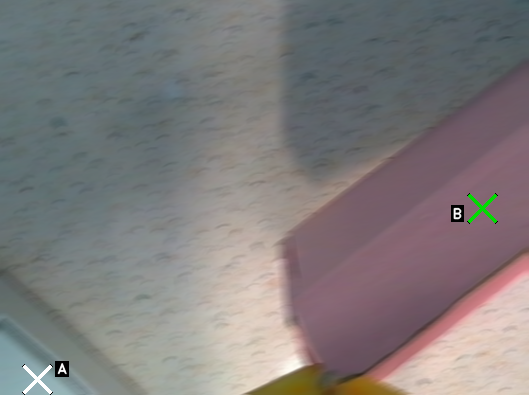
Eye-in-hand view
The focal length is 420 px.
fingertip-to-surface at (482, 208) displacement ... right: 1.5 in, up: 1.3 in and forward: 1.2 in
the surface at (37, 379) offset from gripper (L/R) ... left: 5.9 in
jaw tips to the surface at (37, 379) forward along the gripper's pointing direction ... 3.3 in
